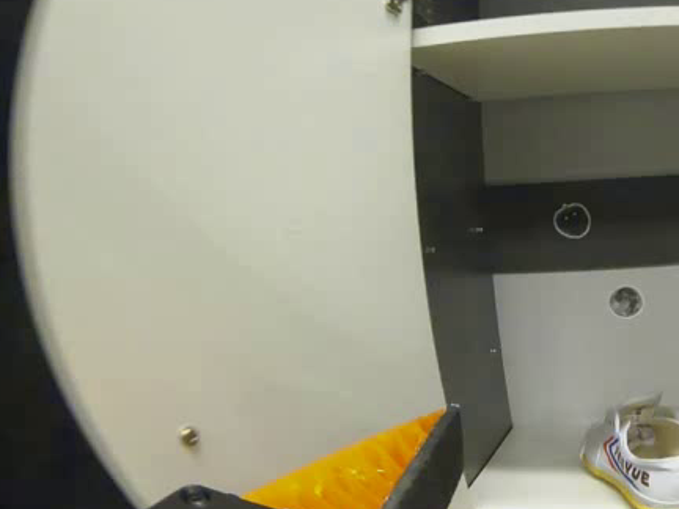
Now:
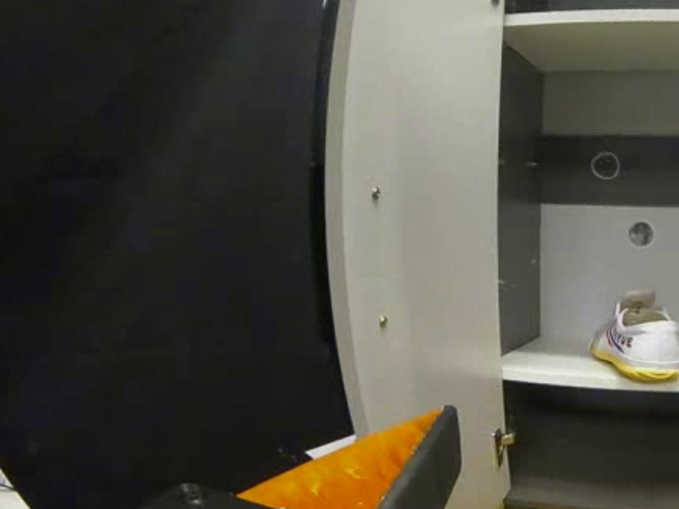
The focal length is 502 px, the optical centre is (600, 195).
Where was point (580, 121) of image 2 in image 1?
[535, 164]
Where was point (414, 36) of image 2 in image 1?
[221, 91]
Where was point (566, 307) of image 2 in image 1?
[541, 398]
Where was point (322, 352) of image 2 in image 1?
hidden
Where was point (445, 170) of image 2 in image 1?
[333, 318]
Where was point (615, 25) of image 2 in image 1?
[586, 34]
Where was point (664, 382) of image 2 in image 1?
out of view
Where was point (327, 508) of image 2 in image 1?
on the gripper
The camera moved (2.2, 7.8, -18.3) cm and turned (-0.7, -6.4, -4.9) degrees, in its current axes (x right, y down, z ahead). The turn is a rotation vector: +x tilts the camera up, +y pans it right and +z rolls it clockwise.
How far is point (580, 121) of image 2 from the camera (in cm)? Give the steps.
Same point in image 1: (535, 164)
Lens distortion: too large to triangulate
Depth by eye ~ 76.8 cm
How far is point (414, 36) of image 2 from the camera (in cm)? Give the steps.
Same point in image 1: (221, 91)
Lens distortion: too large to triangulate
Depth by eye ~ 33.6 cm
